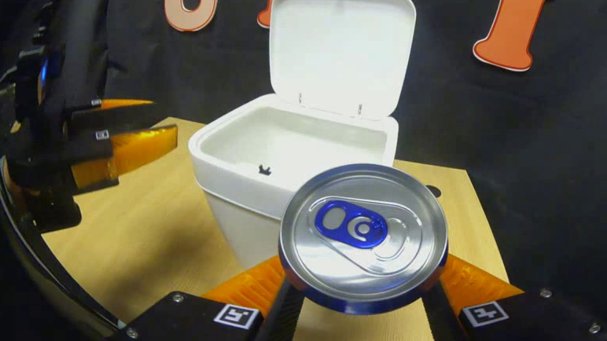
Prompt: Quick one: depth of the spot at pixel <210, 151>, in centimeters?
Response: The depth is 25.3 centimeters.

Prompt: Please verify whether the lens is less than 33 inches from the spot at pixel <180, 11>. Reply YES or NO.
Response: YES.

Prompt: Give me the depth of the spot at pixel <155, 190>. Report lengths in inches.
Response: Roughly 20.8 inches.

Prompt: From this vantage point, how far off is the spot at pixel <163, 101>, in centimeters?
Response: It's 80.1 centimeters away.

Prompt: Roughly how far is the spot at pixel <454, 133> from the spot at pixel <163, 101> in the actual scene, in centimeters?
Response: About 96.1 centimeters.

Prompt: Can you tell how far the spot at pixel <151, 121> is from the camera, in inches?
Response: The camera is 32.1 inches from the spot at pixel <151, 121>.

